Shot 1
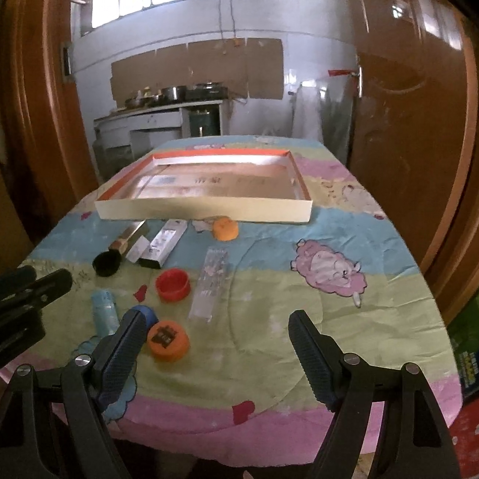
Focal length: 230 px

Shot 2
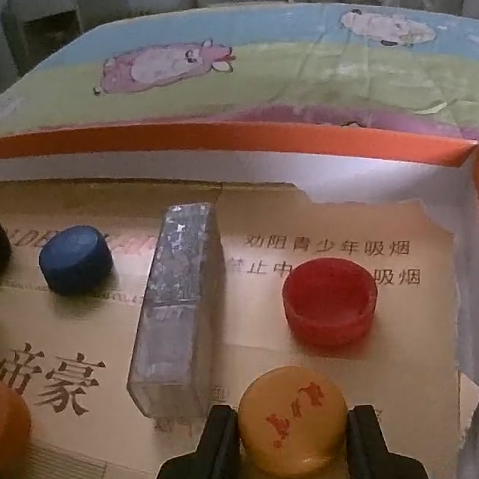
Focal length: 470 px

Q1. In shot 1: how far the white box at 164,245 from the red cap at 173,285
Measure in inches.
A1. 2.3

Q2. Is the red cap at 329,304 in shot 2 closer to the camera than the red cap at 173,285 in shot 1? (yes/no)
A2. Yes

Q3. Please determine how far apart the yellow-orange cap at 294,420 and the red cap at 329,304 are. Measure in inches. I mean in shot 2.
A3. 1.7

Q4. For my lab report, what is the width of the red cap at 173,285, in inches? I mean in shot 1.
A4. 1.2

